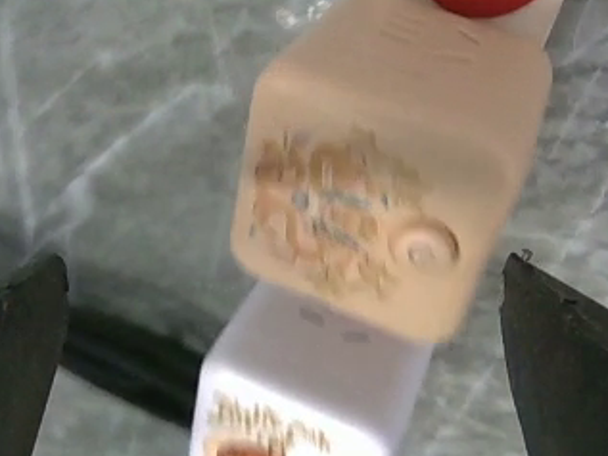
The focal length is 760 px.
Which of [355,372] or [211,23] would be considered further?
[211,23]

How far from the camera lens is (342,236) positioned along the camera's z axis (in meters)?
0.161

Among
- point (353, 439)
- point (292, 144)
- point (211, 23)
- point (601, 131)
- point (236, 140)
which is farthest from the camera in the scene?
point (236, 140)

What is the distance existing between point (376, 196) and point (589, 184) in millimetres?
111

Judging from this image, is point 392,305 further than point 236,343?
No

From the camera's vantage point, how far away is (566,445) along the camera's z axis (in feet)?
0.370

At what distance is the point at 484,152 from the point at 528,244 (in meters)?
0.123

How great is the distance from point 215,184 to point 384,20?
12.7 centimetres

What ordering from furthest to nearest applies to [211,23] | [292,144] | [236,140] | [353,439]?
[236,140] → [211,23] → [353,439] → [292,144]

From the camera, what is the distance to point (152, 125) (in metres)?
0.278

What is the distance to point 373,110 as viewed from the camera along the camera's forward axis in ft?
0.472

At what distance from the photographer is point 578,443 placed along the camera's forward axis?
108mm

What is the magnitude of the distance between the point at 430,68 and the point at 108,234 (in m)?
0.200

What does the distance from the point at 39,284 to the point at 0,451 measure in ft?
0.098

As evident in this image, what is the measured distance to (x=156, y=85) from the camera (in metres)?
0.267

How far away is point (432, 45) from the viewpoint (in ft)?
0.542

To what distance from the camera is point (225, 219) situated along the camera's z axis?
29.2 centimetres

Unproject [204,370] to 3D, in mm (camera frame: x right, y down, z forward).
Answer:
(-27, 39, 208)

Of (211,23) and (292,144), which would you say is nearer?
(292,144)

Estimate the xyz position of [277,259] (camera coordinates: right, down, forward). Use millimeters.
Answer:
(-6, 7, 173)

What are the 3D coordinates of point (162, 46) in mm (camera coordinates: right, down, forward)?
(-49, -63, 257)

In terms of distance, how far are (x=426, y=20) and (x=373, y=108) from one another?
0.146ft

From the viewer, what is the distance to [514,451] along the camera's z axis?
0.312m
